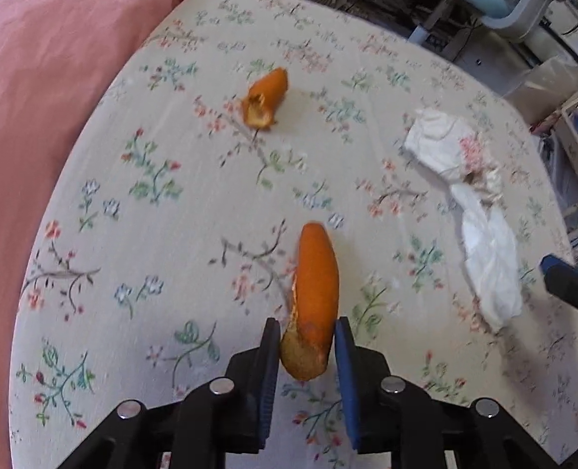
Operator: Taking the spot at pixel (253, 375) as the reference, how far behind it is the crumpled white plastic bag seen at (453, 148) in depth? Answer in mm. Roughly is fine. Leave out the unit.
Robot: 125
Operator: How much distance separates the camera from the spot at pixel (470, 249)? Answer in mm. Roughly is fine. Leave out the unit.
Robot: 184
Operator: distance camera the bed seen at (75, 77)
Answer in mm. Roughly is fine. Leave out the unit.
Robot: 142
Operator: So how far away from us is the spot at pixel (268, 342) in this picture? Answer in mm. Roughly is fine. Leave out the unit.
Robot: 91
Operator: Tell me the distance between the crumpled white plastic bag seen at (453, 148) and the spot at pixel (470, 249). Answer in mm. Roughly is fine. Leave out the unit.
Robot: 78
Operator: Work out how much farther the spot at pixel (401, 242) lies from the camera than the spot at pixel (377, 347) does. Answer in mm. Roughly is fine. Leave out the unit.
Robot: 33
